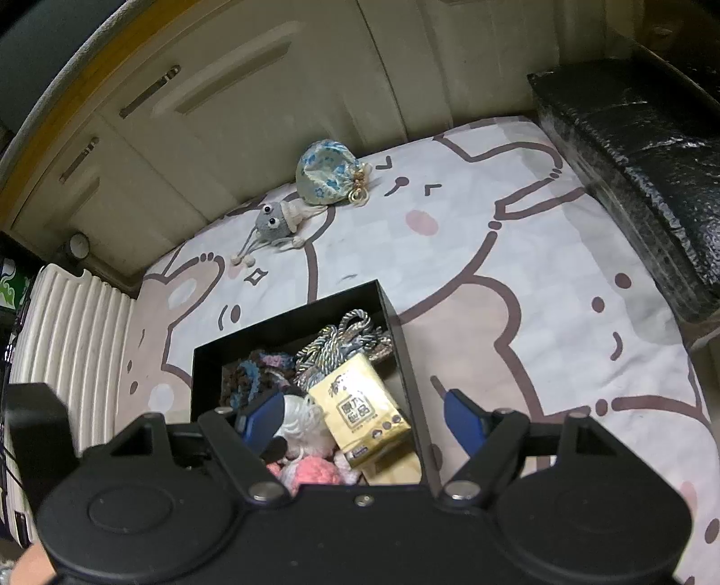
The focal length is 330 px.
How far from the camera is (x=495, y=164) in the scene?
36.6 centimetres

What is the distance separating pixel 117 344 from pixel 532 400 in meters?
0.618

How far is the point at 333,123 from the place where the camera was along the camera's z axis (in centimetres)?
39.4

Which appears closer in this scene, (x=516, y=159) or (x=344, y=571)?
(x=344, y=571)

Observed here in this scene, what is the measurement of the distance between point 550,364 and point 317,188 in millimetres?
336

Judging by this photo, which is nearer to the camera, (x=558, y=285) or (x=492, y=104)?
(x=558, y=285)

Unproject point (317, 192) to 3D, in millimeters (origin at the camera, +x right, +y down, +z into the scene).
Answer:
(-65, -155, 411)

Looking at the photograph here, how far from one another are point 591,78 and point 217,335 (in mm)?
590

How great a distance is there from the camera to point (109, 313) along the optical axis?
46.8cm

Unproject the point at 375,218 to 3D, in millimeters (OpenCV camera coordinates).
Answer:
(10, -112, 388)

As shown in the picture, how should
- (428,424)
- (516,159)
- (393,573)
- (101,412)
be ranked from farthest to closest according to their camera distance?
(101,412), (516,159), (428,424), (393,573)

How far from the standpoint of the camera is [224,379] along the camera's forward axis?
0.323m

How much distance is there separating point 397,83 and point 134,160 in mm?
378

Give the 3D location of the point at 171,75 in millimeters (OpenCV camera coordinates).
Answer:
(-228, -276, 267)

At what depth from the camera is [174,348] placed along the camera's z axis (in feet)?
1.357

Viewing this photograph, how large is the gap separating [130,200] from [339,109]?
0.351 meters

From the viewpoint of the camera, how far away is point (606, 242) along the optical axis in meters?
0.277

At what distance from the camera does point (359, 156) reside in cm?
44.5

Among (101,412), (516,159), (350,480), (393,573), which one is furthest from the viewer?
(101,412)

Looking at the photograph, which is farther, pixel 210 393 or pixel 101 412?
pixel 101 412

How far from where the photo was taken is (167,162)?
0.382 metres

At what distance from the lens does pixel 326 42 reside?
28.8 cm

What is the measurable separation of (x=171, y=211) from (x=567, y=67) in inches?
24.84
